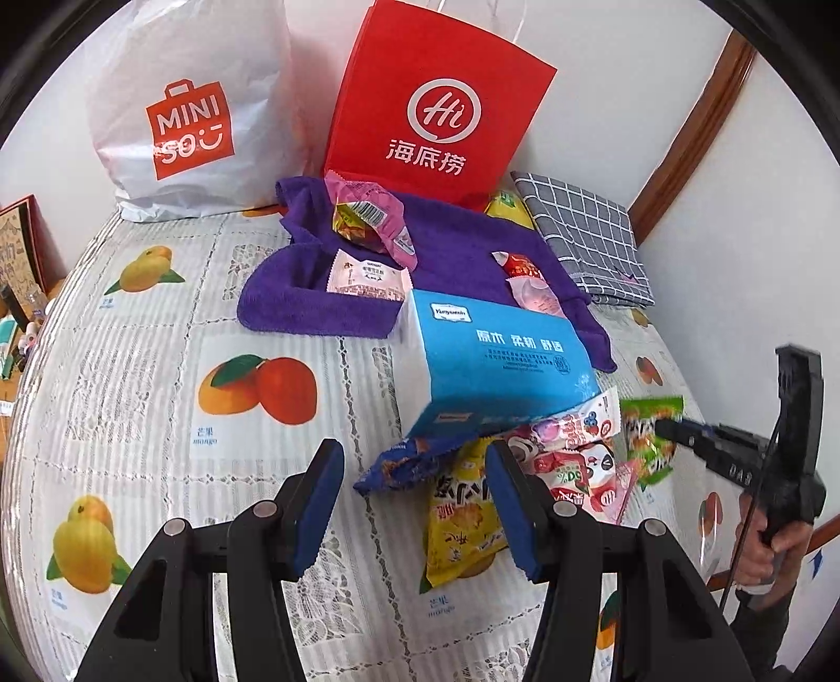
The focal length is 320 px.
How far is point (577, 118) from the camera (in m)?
0.388
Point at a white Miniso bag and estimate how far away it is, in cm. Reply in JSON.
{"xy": [179, 155], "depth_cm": 20.2}
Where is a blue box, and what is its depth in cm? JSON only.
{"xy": [473, 365], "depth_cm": 19.1}
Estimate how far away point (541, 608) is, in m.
0.161
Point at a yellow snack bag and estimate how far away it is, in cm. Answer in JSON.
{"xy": [465, 526], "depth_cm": 15.8}
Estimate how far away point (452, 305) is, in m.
0.217
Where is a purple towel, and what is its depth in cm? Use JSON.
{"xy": [284, 297], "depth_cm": 20.9}
